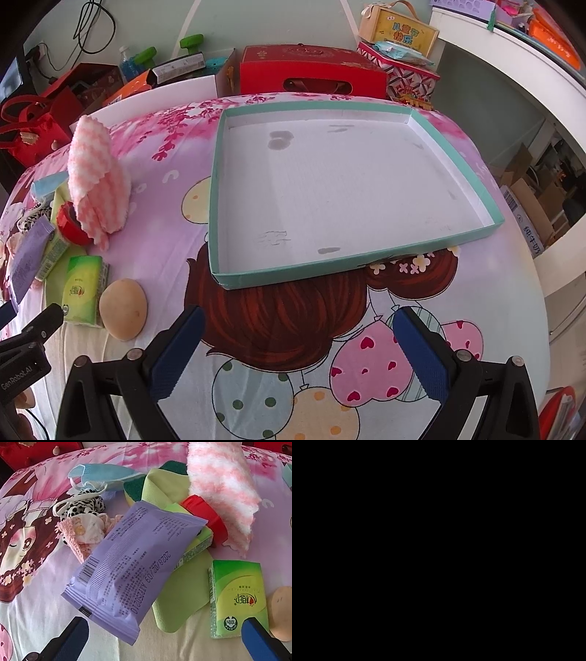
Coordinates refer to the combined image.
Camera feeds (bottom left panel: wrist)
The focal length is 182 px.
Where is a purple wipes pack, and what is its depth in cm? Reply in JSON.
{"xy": [132, 567], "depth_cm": 10.7}
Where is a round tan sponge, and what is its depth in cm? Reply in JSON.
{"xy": [287, 613], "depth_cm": 12.9}
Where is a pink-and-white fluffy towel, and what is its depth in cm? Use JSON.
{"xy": [221, 479], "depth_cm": 14.6}
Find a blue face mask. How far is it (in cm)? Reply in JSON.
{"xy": [100, 475], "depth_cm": 20.1}
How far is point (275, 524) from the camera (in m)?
0.198
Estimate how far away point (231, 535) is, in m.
0.168
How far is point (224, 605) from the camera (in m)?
0.131
